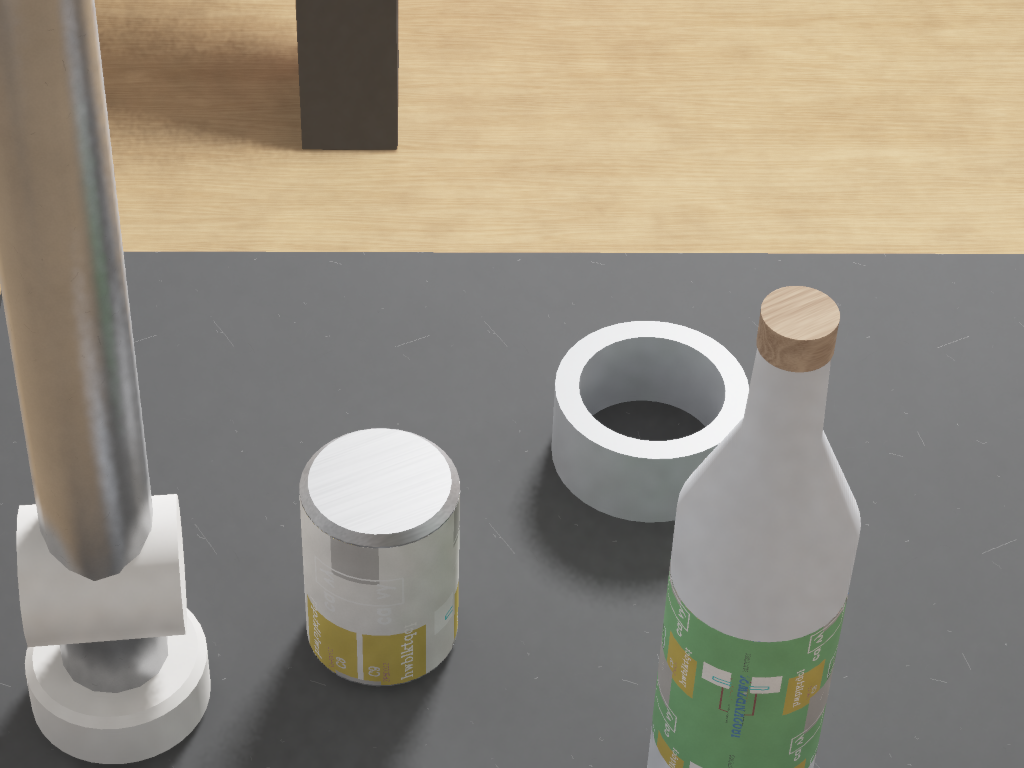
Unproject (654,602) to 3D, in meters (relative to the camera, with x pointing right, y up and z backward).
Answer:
(0.071, -0.109, -1.183)

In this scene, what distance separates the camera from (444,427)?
126.5 cm

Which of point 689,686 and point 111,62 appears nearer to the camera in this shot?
point 689,686

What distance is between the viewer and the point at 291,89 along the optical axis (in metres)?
2.614

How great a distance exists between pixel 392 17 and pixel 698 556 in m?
1.535

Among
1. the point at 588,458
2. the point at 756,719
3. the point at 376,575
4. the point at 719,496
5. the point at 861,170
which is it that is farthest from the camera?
the point at 861,170

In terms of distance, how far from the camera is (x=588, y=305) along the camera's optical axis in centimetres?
133.5

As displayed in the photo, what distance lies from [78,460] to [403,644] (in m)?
0.205

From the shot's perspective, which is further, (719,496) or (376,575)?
(376,575)

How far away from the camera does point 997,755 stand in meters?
1.122

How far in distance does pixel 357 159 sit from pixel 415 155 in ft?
0.205

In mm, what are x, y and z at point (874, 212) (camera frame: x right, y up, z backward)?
(382, 181, -2494)

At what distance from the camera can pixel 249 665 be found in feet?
3.767

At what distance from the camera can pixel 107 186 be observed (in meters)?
0.912

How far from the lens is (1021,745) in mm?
1127

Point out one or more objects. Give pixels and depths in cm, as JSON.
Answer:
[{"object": "bottle", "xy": [760, 564], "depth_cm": 94.7}]

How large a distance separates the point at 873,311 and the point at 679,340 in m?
0.148

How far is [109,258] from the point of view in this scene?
3.055 ft
